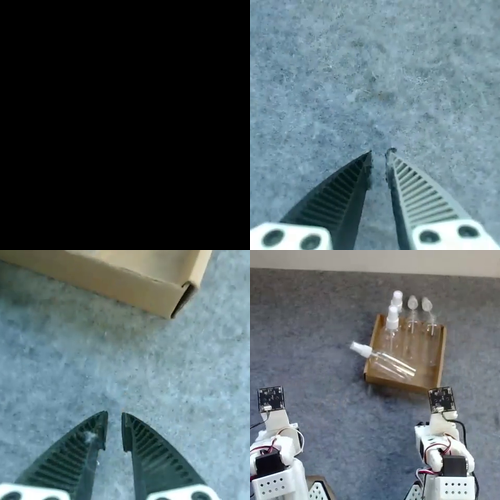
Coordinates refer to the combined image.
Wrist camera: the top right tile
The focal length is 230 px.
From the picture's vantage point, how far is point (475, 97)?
0.427 feet

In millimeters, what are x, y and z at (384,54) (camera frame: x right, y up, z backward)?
(5, 41, -138)

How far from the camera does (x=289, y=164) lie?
141mm

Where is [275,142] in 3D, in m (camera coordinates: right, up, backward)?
(-0.060, -0.010, -0.143)

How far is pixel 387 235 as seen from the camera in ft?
0.43

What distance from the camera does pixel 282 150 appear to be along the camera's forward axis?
142mm

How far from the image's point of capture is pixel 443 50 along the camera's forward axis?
0.13 metres

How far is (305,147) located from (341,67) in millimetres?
52

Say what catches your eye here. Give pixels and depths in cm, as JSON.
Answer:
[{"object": "grey carpet-like tabletop", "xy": [380, 62], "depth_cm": 13.8}]

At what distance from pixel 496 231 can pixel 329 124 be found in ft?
0.36

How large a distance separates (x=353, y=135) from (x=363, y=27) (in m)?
0.06

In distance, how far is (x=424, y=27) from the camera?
0.14m

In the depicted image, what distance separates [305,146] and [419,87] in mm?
75

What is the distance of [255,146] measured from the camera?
0.14m

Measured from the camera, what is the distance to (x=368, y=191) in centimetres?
13.5
